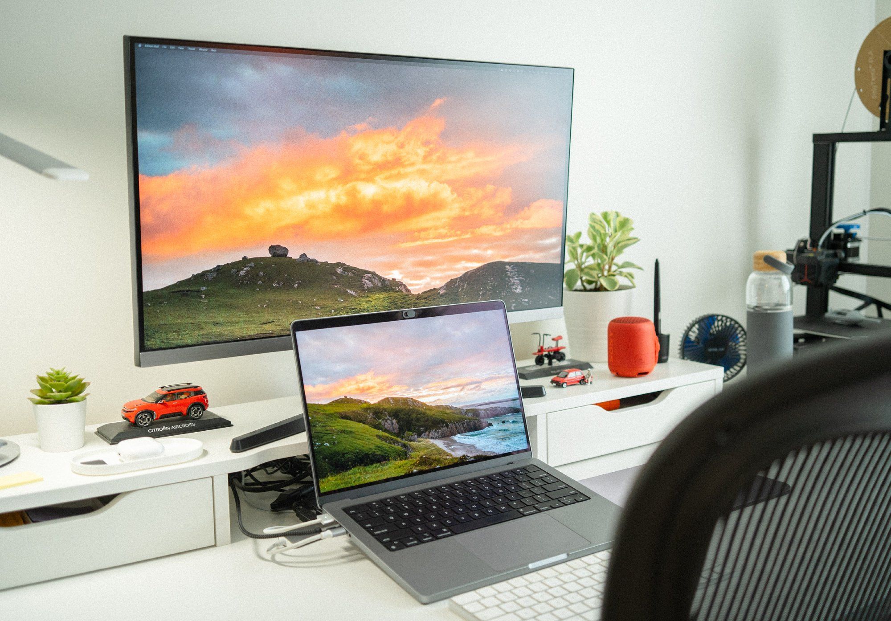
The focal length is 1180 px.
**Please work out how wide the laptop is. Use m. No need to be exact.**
0.3 metres

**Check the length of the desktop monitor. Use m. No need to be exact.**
0.5 metres

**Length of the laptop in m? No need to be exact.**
0.4 metres

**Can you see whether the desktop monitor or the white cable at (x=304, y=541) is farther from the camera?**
The desktop monitor

